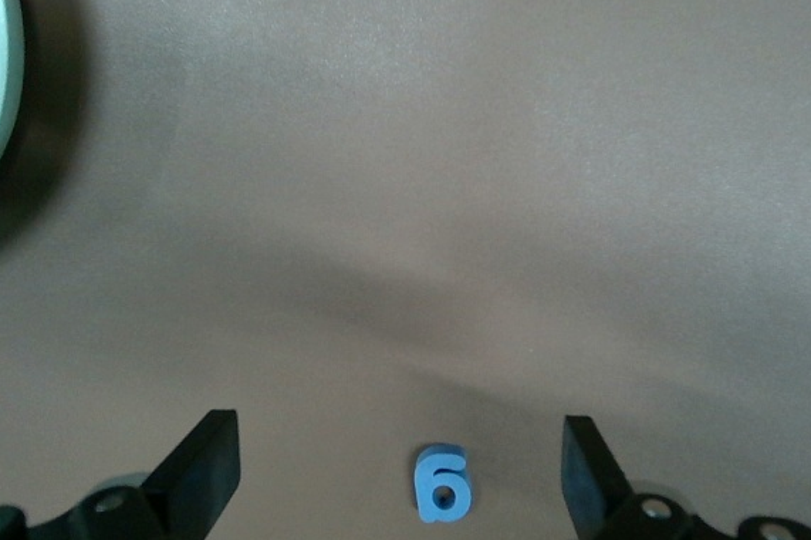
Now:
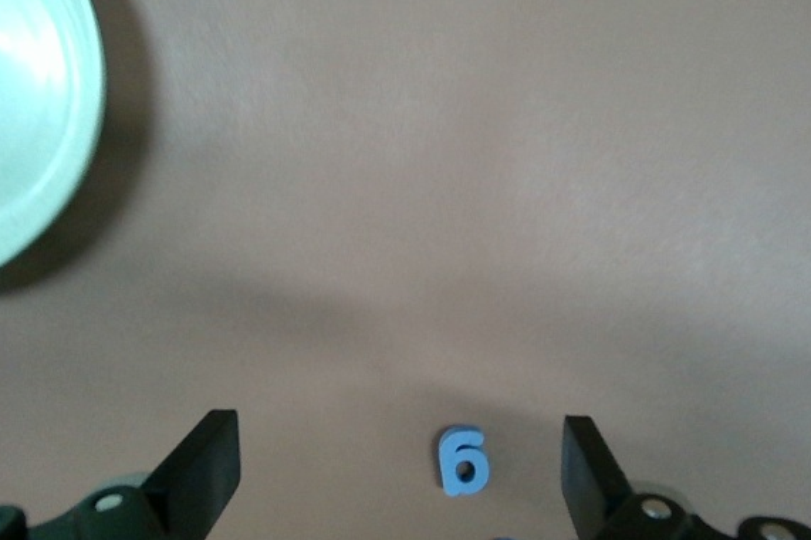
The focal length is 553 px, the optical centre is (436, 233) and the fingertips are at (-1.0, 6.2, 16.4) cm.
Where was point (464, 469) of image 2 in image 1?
[443, 493]
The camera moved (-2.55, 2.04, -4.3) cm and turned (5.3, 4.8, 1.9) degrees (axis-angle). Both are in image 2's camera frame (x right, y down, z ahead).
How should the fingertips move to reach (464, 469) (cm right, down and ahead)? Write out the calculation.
Match in image 1: (443, 493)
Lens distortion: small
With the camera's turn undone = (443, 493) rotated by (-5.3, -4.8, -1.9) degrees = (406, 559)
Shift in y = 559 − 469 = 90 px
Pixels from centre = 559 − 233 = 326 px
Depth = (focal length × move down − pixels from centre × move ahead) / shift = (553 × 2.04 − 326 × (-4.3)) / 90 = (1128.12 − (-1401.8)) / 90 = 2529.92 / 90 = 28.1 cm
Right of the camera = (x − centre x) × depth / focal length = (464 − 436) × 28.1 / 553 = 1.4 cm
Down from the camera = (y − centre y) × depth / focal length = (469 − 233) × 28.1 / 553 = 12.0 cm
From the fingertips = (right, down, depth) − fingertips = (1.4, 12.0, 28.1) − (-1.0, 6.2, 16.4) = (2.4, 5.8, 11.7) cm
Between the fingers? no
